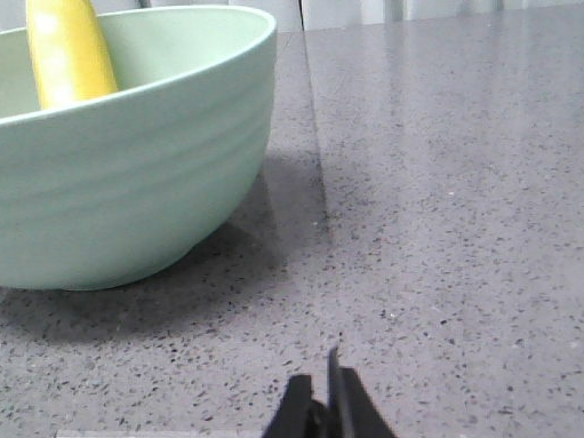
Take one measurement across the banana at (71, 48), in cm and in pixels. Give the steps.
Real size ~ 3.8 cm
Edge pixels: (31, 56), (105, 42)
Size in pixels = sqrt((105 - 31)**2 + (56 - 42)**2) = 75 px
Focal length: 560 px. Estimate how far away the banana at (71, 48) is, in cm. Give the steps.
Depth = focal length * real size / size in pixels = 560 * 3.8 / 75 = 28.4 cm
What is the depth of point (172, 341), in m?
0.227
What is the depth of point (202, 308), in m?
0.244
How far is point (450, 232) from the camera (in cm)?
27.2
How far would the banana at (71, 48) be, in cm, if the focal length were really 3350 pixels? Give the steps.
Depth = focal length * real size / size in pixels = 3350 * 3.8 / 75 = 169.7 cm
